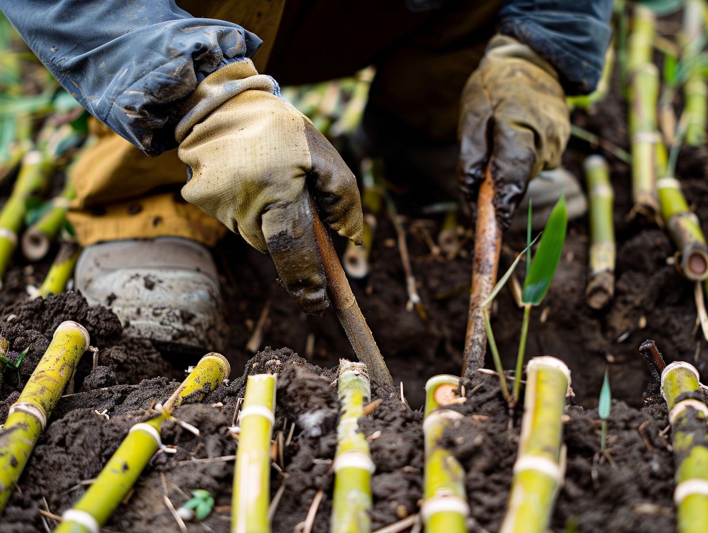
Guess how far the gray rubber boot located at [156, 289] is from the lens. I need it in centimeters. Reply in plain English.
The distance between the lens and the gray rubber boot located at [156, 289] is 92.3 centimeters.

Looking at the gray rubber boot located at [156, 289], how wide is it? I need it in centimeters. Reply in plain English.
The gray rubber boot located at [156, 289] measures 10.2 centimeters across.

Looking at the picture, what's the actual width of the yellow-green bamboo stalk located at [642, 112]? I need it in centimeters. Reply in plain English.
Measured across, the yellow-green bamboo stalk located at [642, 112] comes to 3.0 centimeters.

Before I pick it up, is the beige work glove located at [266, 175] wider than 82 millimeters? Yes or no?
Yes

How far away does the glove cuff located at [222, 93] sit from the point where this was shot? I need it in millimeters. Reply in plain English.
The z-distance from the camera to the glove cuff located at [222, 93] is 743 millimeters.

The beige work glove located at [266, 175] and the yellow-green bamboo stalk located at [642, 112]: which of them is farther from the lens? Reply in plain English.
Of the two, the beige work glove located at [266, 175] and the yellow-green bamboo stalk located at [642, 112], the farther is the yellow-green bamboo stalk.

